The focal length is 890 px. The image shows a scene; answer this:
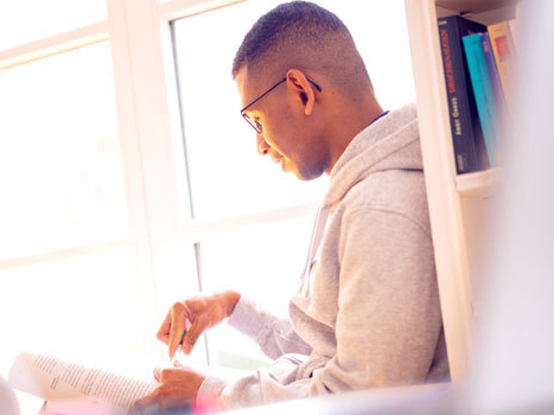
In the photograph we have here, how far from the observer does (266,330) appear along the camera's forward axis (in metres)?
1.76

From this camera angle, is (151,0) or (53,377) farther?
(151,0)

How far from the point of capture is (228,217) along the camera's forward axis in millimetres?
2104

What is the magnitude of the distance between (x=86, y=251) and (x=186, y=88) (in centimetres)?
49

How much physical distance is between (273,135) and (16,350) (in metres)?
1.14

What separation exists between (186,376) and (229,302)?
0.35m

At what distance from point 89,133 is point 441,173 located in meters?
1.37

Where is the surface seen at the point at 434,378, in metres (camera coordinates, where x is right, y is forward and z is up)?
(0.23, 1.29, -0.25)

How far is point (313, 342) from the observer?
143 centimetres

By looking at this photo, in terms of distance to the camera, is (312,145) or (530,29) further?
(312,145)

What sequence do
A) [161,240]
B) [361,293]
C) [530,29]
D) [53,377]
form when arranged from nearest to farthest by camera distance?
[530,29]
[361,293]
[53,377]
[161,240]

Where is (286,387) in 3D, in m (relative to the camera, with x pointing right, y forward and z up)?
(0.01, 1.30, -0.26)

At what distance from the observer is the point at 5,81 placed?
2508 millimetres

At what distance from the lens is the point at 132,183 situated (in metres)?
2.20

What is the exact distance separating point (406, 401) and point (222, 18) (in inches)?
74.8

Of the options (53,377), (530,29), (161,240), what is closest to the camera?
(530,29)

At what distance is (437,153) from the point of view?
1.25m

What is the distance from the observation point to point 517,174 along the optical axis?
40cm

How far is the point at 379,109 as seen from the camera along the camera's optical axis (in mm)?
1690

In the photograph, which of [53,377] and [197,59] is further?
[197,59]

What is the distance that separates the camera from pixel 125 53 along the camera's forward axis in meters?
2.23

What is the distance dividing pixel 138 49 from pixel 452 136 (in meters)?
1.17

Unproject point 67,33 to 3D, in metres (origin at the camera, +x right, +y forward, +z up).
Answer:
(-0.55, 2.33, 0.45)
